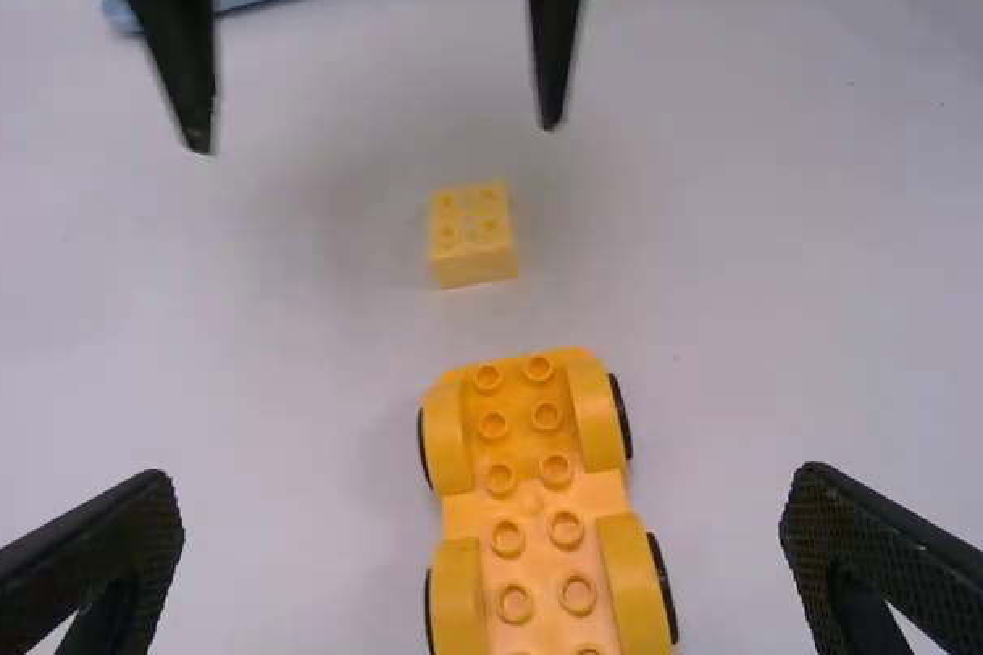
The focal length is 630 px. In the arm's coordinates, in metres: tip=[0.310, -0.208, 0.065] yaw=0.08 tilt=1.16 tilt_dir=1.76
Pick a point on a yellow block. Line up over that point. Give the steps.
Yellow block: pixel (565, 570)
Where the gripper would land: (562, 610)
Offset right in the image ~ 0.002 m
Offset up in the image ~ 0.009 m
Image right, in the arm's axes = (cos(yaw), sin(yaw)) = (cos(0.08), sin(0.08)) = (0.997, 0.080)
Image up, in the arm's axes = (-sin(yaw), cos(yaw)) = (-0.080, 0.997)
Move = offset right * image right + offset up * image up = 0.002 * (0.997, 0.080) + 0.009 * (-0.080, 0.997) = (0.001, 0.009) m
New position = tip + move = (0.310, -0.208) + (0.001, 0.009) = (0.311, -0.199) m
Length of the move = sqrt(0.001**2 + 0.009**2) = 0.009 m
Already lined up (within 0.02 m)? 0.009 < 0.02, so yes
